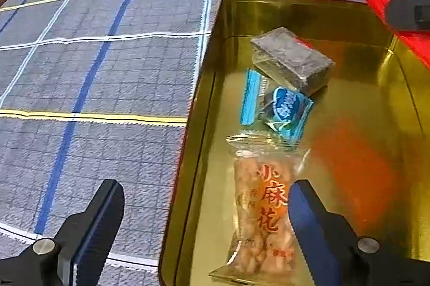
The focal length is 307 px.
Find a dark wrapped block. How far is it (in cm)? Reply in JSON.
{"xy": [289, 59], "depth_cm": 22.8}
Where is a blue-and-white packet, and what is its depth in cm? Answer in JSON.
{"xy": [279, 110], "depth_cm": 20.5}
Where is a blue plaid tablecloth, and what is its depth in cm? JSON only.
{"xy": [89, 77], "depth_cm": 28.0}
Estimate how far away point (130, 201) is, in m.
0.20
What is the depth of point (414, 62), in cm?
21.6
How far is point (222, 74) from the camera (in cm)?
25.4
